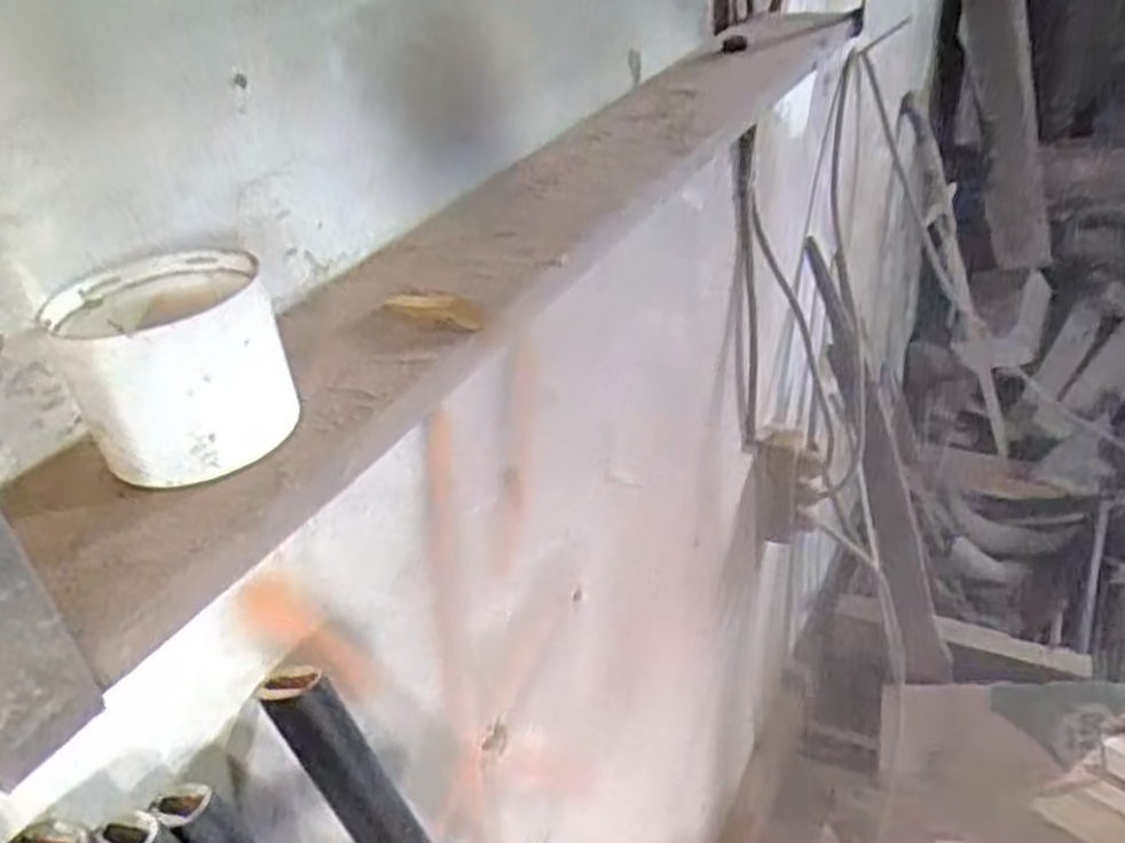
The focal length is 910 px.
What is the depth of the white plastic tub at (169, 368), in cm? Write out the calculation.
Edge pixels: (138, 258), (213, 480)
Physical size ~ 7.4 cm
Size in the image = sqrt((213 - 138)**2 + (480 - 258)**2) = 234 px
Depth = focal length * physical size / size in the image = 910 * 7.4 / 234 = 28.8 cm
